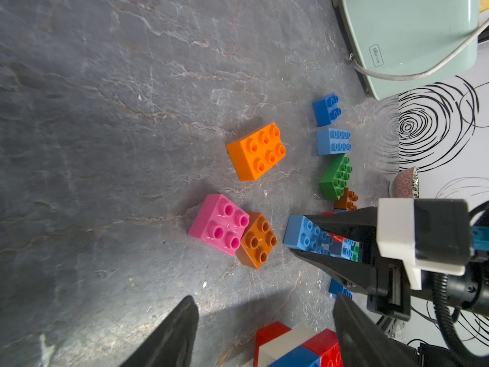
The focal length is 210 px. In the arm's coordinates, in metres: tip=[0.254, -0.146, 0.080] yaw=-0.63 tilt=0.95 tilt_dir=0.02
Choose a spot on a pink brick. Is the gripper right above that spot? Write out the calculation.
Pink brick: pixel (221, 222)
Going straight down, the gripper lands at: (188, 266)
Error right in the picture ≈ 0.014 m
Error up in the picture ≈ 0.029 m
Picture right, in the arm's axes = (cos(yaw), sin(yaw)) = (cos(-0.63), sin(-0.63)) = (0.808, -0.589)
Picture up, in the arm's axes = (-sin(yaw), cos(yaw)) = (0.589, 0.808)
Move = error right · picture right + error up · picture up = 0.014 · (0.808, -0.589) + 0.029 · (0.589, 0.808) = (0.028, 0.015) m
New position = tip + move = (0.254, -0.146) + (0.028, 0.015) = (0.282, -0.131) m
Distance to move = √(0.028² + 0.015²) = 0.032 m
Lined up (within 0.02 m)? 0.032 ≥ 0.02, so no
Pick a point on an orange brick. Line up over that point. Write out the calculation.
Orange brick: pixel (255, 152)
Going straight down, the gripper lands at: (188, 266)
Error right in the picture ≈ 0.043 m
Error up in the picture ≈ 0.078 m
Picture right, in the arm's axes = (cos(yaw), sin(yaw)) = (cos(-0.63), sin(-0.63)) = (0.808, -0.589)
Picture up, in the arm's axes = (-sin(yaw), cos(yaw)) = (0.589, 0.808)
Move = error right · picture right + error up · picture up = 0.043 · (0.808, -0.589) + 0.078 · (0.589, 0.808) = (0.081, 0.038) m
New position = tip + move = (0.254, -0.146) + (0.081, 0.038) = (0.335, -0.108) m
Distance to move = √(0.081² + 0.038²) = 0.089 m
Lined up already (within 0.02 m)? 0.089 ≥ 0.02, so no
